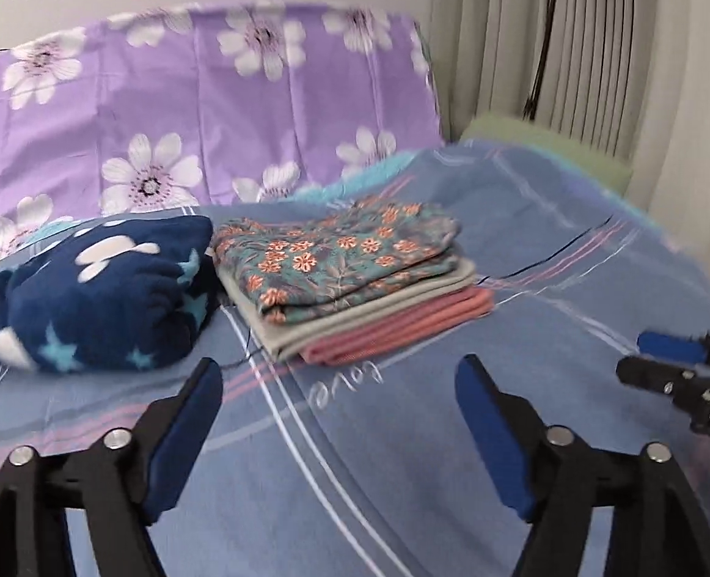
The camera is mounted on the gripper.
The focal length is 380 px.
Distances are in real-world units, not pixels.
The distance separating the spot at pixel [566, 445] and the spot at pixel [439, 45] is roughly 155.5 cm.
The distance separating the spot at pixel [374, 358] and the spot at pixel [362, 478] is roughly 11.8 cm.
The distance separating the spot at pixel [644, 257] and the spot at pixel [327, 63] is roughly 91.4 cm.
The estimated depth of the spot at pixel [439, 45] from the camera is 123.3 cm.
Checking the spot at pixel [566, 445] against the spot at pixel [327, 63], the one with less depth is the spot at pixel [566, 445].
